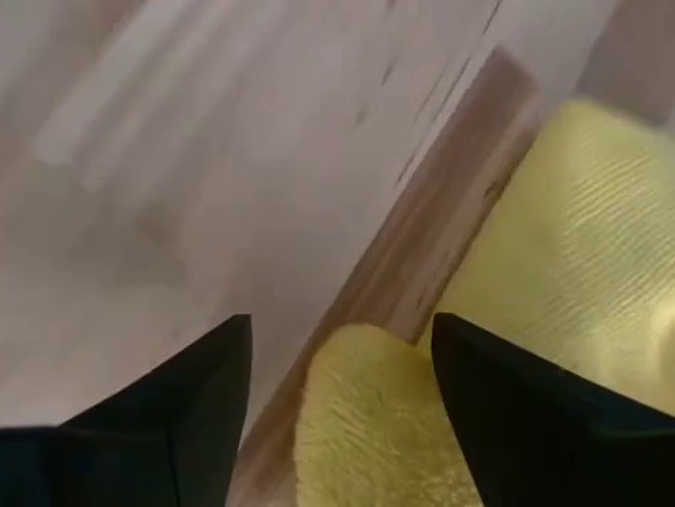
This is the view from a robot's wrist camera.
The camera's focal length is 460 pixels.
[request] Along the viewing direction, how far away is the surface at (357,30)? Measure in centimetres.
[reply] 13.1 centimetres
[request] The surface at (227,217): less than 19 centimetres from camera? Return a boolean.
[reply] true
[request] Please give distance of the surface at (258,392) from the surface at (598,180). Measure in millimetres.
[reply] 123 millimetres
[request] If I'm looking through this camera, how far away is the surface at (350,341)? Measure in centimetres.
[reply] 12.6 centimetres
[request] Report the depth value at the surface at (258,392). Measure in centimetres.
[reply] 12.0 centimetres
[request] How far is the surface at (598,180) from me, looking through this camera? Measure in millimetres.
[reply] 149 millimetres
